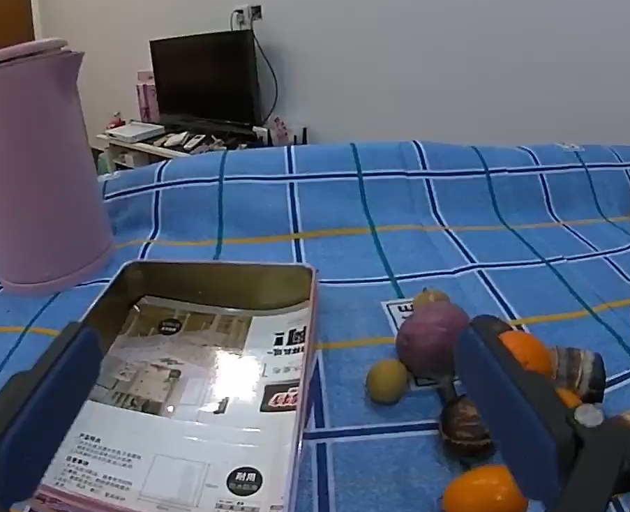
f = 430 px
Question: Which is farther away in this picture, the spot at (619, 79) or the dark fruit at pixel (463, 427)? Answer in a sentence.
Answer: The farther one is the spot at (619, 79).

Question: What depth does the camera see the spot at (548, 109) at? No need to be exact. Tell me briefly.
Answer: Approximately 123 centimetres.

Question: Do you think the spot at (596, 253) or the spot at (277, 128) is closer to the camera? Answer in a sentence.
Answer: That would be the spot at (596, 253).

Question: Looking at this photo, is the spot at (469, 250) or the spot at (351, 62) farther from where the picture was taken? Tell me briefly.
Answer: the spot at (351, 62)

